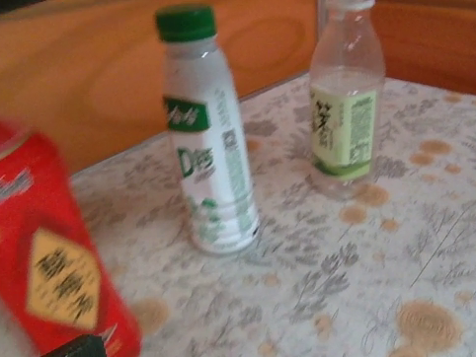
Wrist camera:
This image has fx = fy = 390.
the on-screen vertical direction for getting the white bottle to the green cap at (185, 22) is up
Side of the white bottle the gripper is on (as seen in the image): right
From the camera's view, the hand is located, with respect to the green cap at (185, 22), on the right.
